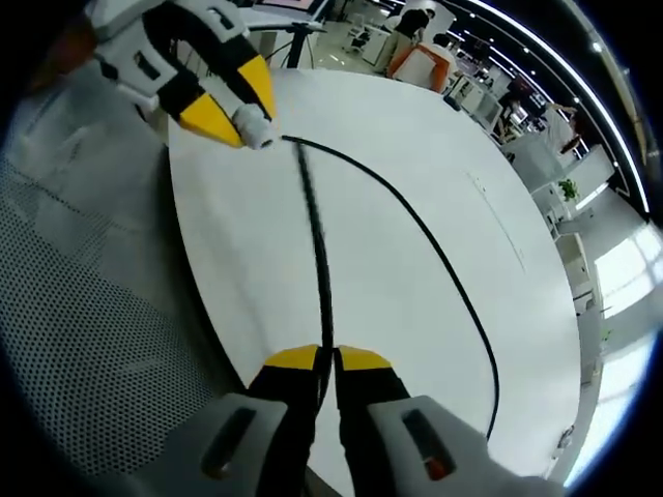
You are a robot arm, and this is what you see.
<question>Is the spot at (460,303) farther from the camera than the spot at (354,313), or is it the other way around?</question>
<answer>spot at (460,303)</answer>
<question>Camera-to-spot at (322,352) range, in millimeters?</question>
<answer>106</answer>
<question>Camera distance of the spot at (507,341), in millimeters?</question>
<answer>271</answer>
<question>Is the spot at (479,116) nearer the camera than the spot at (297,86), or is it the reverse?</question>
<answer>spot at (297,86)</answer>
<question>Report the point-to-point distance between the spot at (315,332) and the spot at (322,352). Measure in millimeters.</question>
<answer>92</answer>
